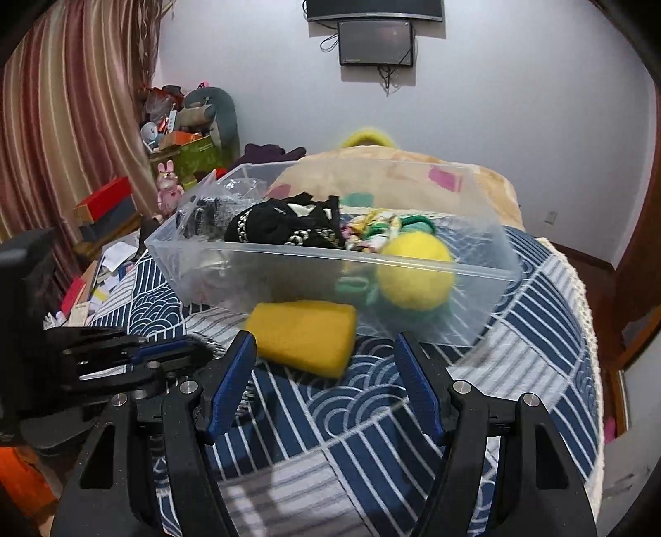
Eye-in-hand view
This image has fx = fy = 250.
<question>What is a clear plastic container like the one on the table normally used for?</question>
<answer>It is normally used for storing and carrying things while keeping them visible.</answer>
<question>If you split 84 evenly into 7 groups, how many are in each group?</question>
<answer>There are 12 in each group.</answer>
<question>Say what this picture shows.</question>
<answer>Two black robot grippers with blue pads reach toward a clear plastic container of soft items, with a yellow block-shaped object in front of it.</answer>
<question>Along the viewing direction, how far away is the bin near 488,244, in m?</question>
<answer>0.147 m</answer>
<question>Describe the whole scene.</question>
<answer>A clear plastic container holding fabric items and a yellow ball sits on a blue and white patterned cloth in a room with pale walls. Black robot grippers with blue pads are in the foreground, near a yellow block-shaped object. Behind are a striped curtain, a pile of assorted items with a pink toy, and dark screens or panels on the wall.</answer>
